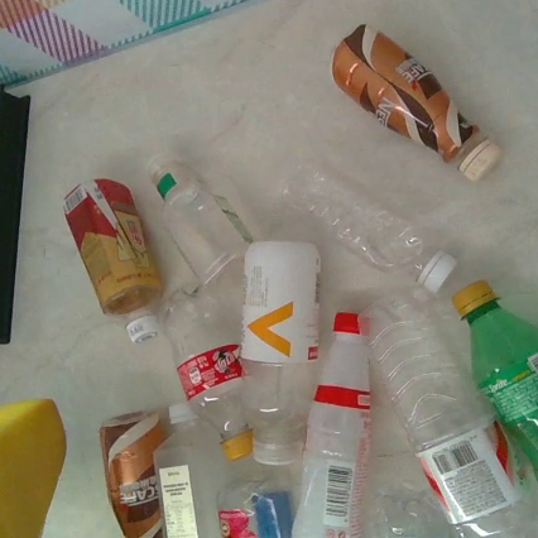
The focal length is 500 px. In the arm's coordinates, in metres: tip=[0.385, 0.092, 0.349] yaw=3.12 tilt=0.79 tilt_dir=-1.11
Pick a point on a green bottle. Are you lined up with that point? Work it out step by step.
Green bottle: at (526, 374)
Going straight down, the gripper lands at: (480, 368)
Offset right in the image ≈ 0.030 m
Offset up in the image ≈ -0.002 m
Image right, in the arm's axes = (cos(yaw), sin(yaw)) = (cos(3.12), sin(3.12)) = (-1.000, 0.022)
Image up, in the arm's axes = (-sin(yaw), cos(yaw)) = (-0.022, -1.000)
Move = offset right · image right + offset up · image up = 0.030 · (-1.000, 0.022) + (-0.002) · (-0.022, -1.000) = (-0.030, 0.003) m
Target = tip + move = (0.385, 0.092) + (-0.030, 0.003) = (0.355, 0.095) m
Length of the move = √((-0.030)² + 0.003²) = 0.030 m
Lined up (within 0.02 m)? 0.030 ≥ 0.02, so no
